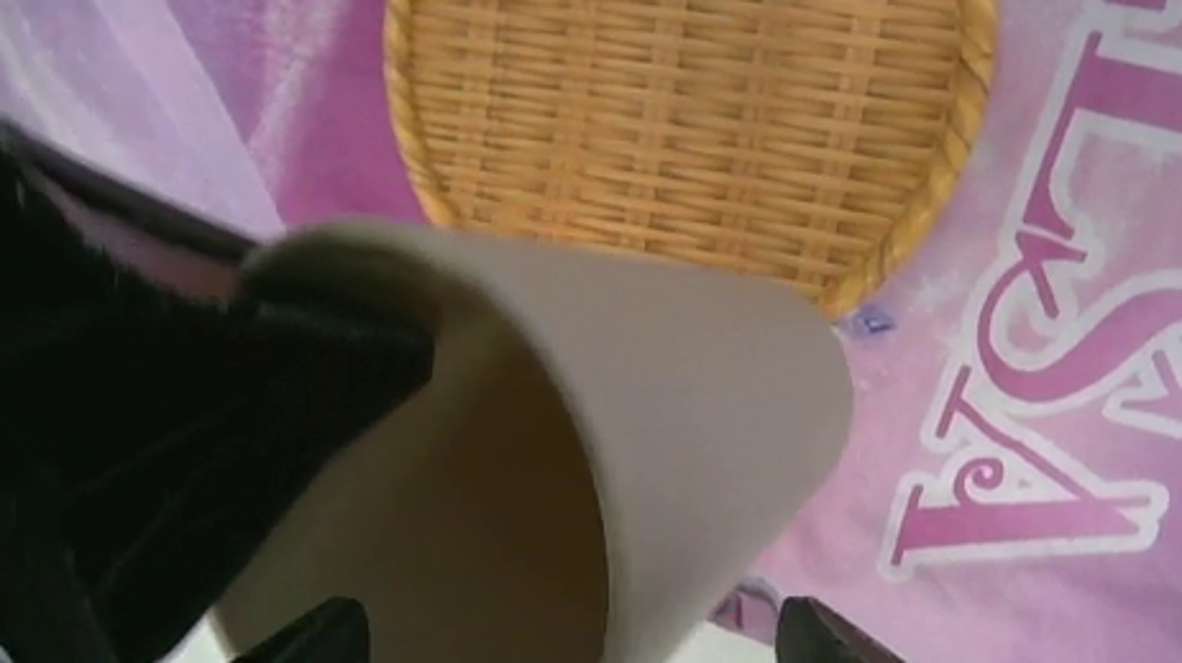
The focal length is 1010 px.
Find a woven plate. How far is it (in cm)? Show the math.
Pixel: (715, 60)
Edge pixels: (390, 84), (986, 84)
Span in pixels = 986 − 390 = 596 px
Physical span ≈ 17.6 cm
Distance = focal length × physical span / span in pixels = 1010 × 17.6 / 596 = 29.8 cm
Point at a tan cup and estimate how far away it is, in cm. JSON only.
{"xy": [625, 423], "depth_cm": 12.5}
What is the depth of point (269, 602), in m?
0.170
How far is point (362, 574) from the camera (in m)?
0.184
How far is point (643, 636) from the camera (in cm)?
13.0
